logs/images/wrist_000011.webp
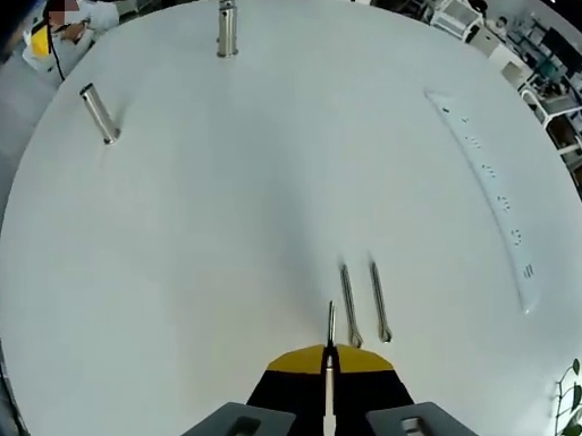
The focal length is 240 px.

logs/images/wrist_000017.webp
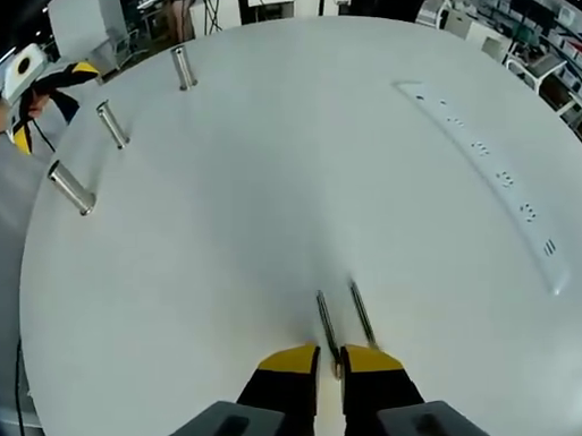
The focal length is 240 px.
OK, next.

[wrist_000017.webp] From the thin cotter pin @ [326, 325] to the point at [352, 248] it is 5.0 cm.
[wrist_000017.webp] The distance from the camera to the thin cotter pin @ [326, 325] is 12.2 cm.
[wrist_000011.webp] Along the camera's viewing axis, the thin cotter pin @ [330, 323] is 12.8 cm out.
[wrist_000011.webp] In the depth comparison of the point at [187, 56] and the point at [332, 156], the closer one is the point at [332, 156].
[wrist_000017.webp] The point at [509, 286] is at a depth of 11.8 cm.
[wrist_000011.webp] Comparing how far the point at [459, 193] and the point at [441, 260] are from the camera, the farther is the point at [459, 193].
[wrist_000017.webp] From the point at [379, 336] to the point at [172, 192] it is 18.3 cm.
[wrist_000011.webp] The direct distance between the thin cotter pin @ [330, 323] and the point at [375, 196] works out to 9.6 cm.
